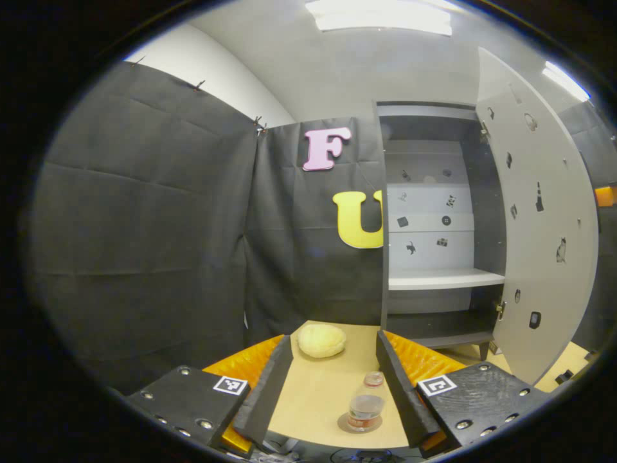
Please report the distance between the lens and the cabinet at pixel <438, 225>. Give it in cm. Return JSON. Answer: {"value_cm": 76.5}
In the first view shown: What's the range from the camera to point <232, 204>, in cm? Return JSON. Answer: {"value_cm": 115.4}
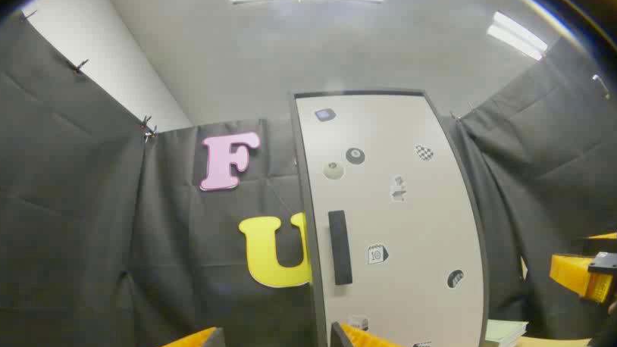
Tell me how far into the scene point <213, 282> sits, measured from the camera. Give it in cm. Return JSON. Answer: {"value_cm": 83.7}
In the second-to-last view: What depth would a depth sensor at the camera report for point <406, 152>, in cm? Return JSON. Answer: {"value_cm": 86.2}
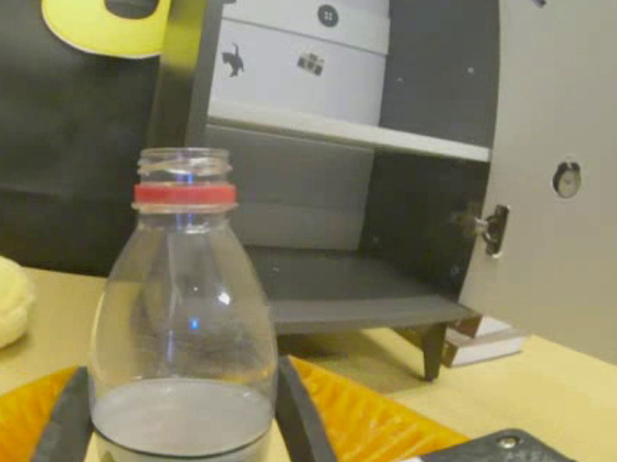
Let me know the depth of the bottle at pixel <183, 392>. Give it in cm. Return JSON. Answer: {"value_cm": 11.8}
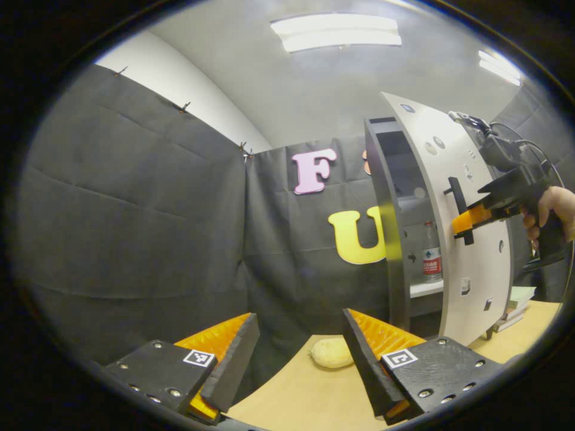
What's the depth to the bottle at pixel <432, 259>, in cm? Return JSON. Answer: {"value_cm": 50.1}
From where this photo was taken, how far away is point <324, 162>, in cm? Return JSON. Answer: {"value_cm": 129.5}
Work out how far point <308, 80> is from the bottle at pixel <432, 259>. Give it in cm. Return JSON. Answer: {"value_cm": 244.7}
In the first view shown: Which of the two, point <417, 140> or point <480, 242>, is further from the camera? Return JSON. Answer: {"value": "point <417, 140>"}
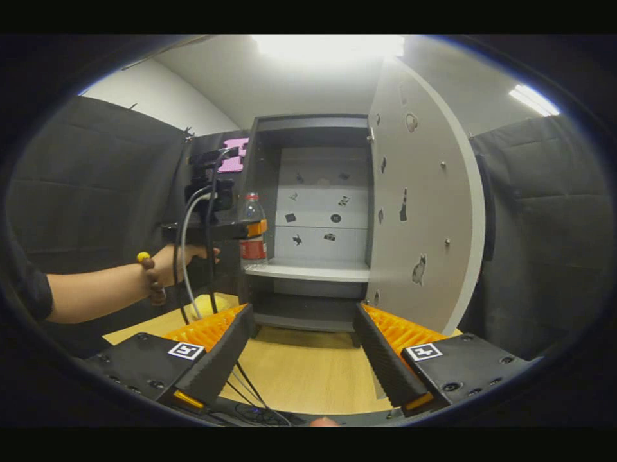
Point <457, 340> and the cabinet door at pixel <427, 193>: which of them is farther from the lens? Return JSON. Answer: {"value": "cabinet door at pixel <427, 193>"}
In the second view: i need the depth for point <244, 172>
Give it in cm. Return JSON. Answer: {"value_cm": 119.5}
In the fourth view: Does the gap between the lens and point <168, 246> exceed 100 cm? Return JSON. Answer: {"value": false}
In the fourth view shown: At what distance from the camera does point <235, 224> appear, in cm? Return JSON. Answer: {"value_cm": 116.5}
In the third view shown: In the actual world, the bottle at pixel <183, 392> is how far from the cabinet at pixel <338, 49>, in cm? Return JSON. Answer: {"value_cm": 77.8}
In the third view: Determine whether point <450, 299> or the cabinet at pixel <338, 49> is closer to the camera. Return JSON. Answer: {"value": "point <450, 299>"}
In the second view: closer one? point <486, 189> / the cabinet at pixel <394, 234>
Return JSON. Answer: {"value": "cabinet at pixel <394, 234>"}
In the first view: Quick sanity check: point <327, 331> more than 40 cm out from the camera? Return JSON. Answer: {"value": true}
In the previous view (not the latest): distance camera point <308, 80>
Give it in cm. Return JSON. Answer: {"value_cm": 179.1}
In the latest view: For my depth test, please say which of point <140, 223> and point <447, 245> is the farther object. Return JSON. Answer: {"value": "point <140, 223>"}
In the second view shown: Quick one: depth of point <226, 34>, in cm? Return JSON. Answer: {"value_cm": 186.8}
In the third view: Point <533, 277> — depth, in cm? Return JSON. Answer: {"value_cm": 48.8}
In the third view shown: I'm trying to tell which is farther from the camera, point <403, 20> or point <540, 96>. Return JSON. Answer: {"value": "point <403, 20>"}
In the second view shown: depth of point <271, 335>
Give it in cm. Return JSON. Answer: {"value_cm": 75.2}
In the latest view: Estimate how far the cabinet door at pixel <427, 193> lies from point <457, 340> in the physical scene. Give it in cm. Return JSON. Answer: {"value_cm": 19.9}
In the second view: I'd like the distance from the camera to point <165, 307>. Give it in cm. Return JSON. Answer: {"value_cm": 74.3}
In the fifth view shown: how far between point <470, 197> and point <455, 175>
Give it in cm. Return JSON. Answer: {"value_cm": 3.3}
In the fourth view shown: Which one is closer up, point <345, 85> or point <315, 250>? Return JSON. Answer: {"value": "point <315, 250>"}
